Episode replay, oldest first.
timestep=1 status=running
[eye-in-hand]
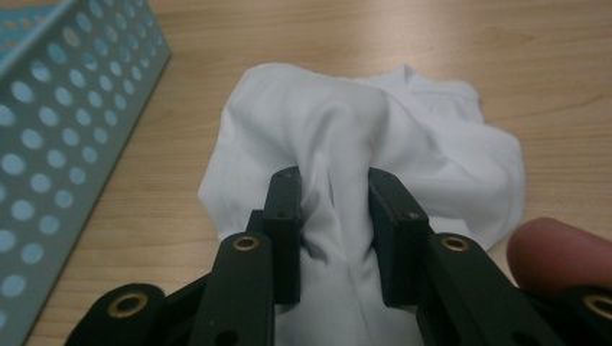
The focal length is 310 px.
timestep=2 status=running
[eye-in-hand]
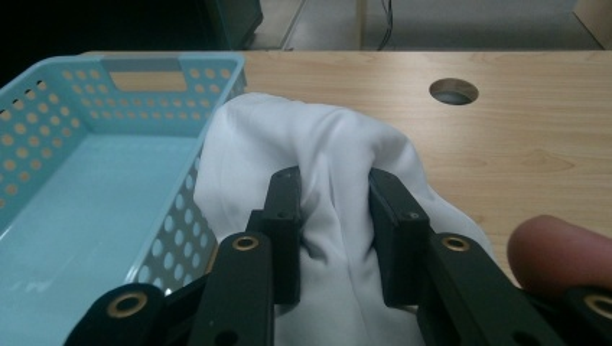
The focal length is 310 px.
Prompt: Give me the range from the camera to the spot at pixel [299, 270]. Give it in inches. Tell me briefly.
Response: Roughly 3.2 in from the viewpoint.

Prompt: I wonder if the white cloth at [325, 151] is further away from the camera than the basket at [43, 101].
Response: no

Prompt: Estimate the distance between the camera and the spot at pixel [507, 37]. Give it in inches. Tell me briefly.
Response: That's 64.8 in.

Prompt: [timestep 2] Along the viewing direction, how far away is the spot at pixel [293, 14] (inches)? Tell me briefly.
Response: 82.7 in or so.

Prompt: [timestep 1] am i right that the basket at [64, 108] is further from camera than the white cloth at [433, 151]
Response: yes

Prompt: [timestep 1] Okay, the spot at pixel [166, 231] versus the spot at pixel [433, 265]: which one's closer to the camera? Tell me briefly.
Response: The spot at pixel [433, 265] is nearer the lens.

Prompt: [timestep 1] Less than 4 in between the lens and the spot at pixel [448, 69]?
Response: no

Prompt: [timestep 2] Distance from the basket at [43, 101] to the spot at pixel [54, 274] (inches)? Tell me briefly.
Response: About 6.6 in, straight-line.

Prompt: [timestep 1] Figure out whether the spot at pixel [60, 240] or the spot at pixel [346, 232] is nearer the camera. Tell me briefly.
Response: The spot at pixel [346, 232] is closer to the camera.

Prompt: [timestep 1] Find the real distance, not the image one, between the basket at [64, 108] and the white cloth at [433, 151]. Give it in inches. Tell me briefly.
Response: I'd say 7.4 in.

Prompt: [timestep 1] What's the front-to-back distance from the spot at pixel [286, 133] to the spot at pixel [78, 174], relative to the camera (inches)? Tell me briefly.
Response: Roughly 2.3 in farther from the camera.

